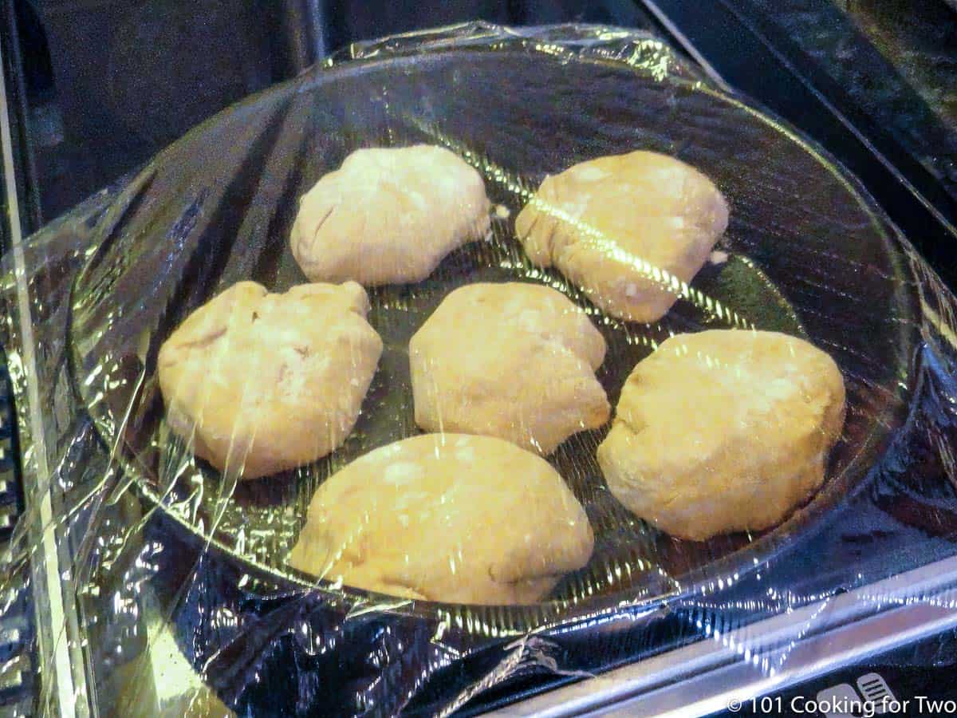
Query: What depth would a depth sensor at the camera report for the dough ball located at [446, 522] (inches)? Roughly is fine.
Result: 16
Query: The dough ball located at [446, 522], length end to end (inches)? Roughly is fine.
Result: 3
